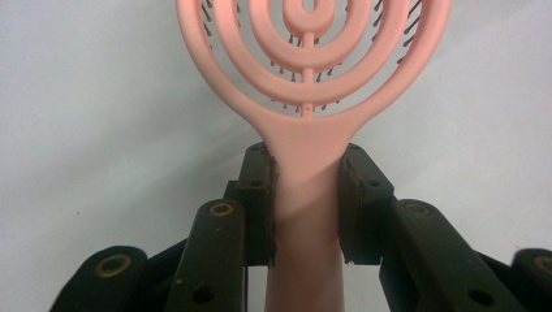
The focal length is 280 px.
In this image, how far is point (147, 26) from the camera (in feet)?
0.581

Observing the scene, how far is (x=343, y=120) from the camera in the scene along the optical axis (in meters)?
0.089

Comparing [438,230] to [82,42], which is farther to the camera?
[82,42]

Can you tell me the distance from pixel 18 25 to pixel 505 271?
0.865 feet

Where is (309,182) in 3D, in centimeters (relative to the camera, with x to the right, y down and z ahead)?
(1.1, 0.8, 9.1)

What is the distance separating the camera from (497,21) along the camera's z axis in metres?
0.180

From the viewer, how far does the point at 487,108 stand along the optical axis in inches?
6.65

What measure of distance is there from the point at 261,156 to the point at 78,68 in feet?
0.492

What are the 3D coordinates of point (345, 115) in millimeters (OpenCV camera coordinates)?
(22, -13, 89)

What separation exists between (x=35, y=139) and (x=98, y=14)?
0.283ft

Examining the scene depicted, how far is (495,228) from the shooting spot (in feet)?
0.513

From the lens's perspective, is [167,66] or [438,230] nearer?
[438,230]

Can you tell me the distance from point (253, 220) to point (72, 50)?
0.575ft

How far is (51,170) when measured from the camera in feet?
0.525

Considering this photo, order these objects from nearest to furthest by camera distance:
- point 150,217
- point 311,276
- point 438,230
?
point 438,230
point 311,276
point 150,217

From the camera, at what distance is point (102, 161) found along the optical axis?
161mm

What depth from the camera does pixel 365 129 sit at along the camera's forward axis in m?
0.166

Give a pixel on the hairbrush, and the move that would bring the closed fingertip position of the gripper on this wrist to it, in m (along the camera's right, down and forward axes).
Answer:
(306,161), offset (0.000, -0.006, -0.023)
